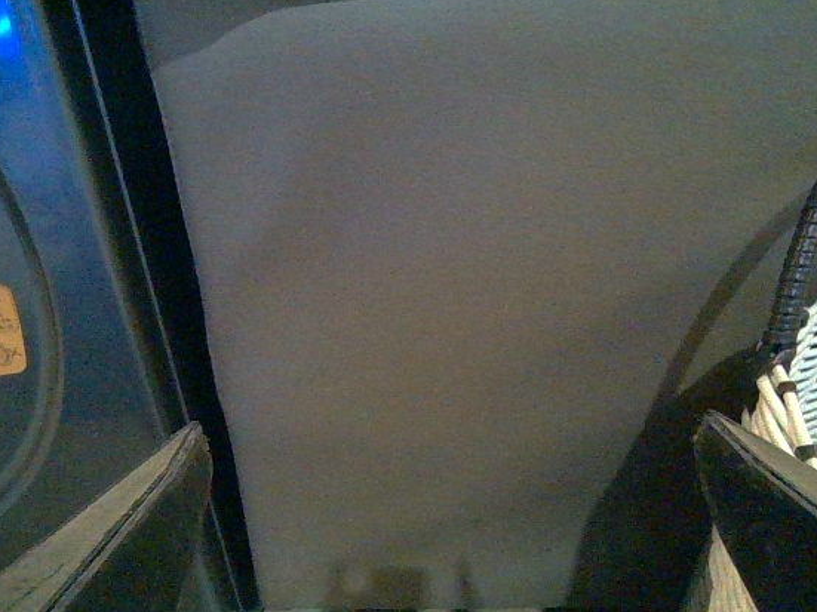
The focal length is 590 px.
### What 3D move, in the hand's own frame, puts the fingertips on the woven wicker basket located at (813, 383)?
The fingertips will meet the woven wicker basket located at (813, 383) after a gripper-frame move of 9.9 inches to the right, 6.1 inches down and 8.2 inches forward.

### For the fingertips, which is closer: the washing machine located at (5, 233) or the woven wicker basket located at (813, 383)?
Measured against the washing machine located at (5, 233) and the woven wicker basket located at (813, 383), the gripper tips sit closer to the washing machine.

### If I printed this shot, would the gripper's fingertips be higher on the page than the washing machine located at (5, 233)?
No.

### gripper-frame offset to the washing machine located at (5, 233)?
The TCP reaches the washing machine located at (5, 233) after a tool-frame translation of 8.5 inches to the left, 2.3 inches down and 8.5 inches forward.

